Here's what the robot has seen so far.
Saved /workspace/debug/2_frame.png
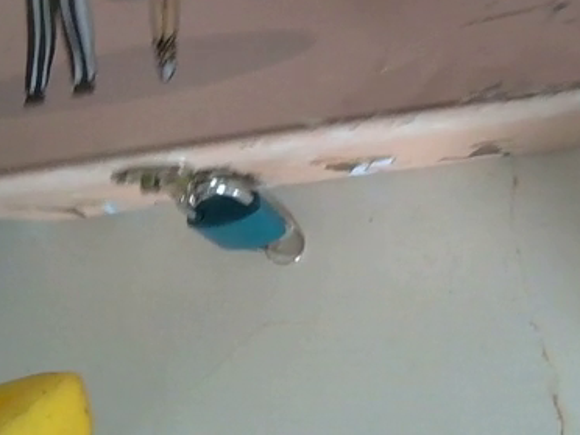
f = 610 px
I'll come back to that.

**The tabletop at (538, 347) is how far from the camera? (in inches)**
7.6

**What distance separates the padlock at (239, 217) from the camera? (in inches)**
7.5

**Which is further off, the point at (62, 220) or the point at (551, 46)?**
point at (62, 220)

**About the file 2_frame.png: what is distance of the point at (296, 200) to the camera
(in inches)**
9.0

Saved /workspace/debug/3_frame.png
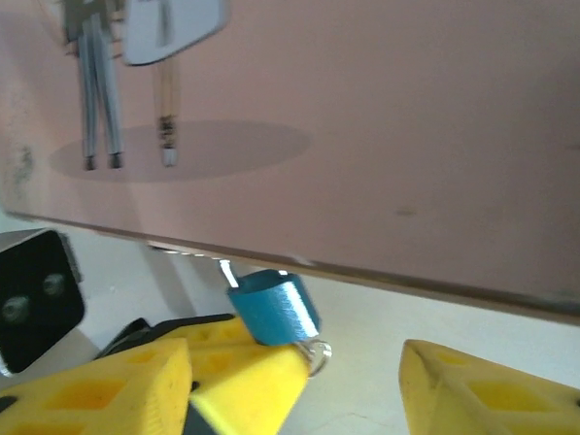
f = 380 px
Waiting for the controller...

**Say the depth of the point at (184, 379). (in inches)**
3.5

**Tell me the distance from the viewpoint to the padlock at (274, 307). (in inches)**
4.9

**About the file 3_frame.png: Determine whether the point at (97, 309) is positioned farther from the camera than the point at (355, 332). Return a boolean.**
true

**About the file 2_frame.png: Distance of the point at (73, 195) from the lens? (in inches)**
7.5

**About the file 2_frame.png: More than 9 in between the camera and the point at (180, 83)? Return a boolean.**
false

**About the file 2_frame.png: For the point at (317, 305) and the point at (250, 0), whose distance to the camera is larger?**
point at (317, 305)

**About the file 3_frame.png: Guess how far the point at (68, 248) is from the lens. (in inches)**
6.3

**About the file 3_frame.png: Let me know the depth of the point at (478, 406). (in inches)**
2.4

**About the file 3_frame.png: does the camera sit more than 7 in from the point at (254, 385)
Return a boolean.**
false

